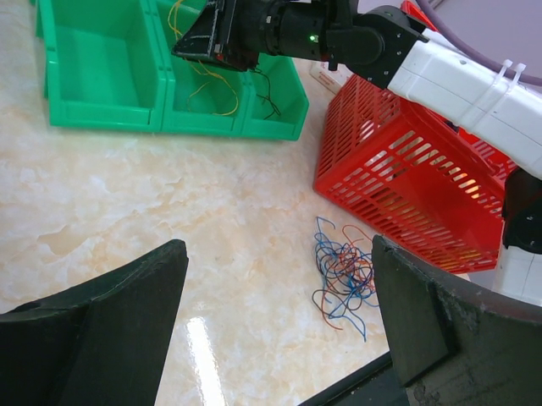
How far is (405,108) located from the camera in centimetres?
39.4

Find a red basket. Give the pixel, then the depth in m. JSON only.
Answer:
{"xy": [397, 187], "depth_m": 0.507}

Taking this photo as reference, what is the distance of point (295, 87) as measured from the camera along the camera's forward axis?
0.557 meters

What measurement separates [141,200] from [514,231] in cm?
41.7

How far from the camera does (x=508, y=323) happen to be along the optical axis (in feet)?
0.195

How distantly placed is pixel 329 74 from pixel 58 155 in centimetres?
57.9

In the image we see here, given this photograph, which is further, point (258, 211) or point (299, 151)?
point (299, 151)

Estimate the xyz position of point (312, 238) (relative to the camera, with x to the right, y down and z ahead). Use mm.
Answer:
(60, 56, 533)

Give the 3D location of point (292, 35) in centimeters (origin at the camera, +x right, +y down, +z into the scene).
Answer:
(1.8, -17.4, 34.2)

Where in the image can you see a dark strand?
(268,95)

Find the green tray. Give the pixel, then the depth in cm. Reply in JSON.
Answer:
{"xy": [102, 111], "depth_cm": 37.6}

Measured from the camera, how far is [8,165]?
33.5 cm

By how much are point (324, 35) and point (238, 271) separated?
0.294 meters

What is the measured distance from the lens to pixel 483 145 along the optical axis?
0.736 meters

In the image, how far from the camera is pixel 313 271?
50.4 cm

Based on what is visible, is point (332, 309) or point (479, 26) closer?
point (332, 309)

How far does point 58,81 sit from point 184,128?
14.9cm

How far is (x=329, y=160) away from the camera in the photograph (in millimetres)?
565

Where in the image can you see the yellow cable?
(219, 76)

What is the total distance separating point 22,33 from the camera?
1.329 feet
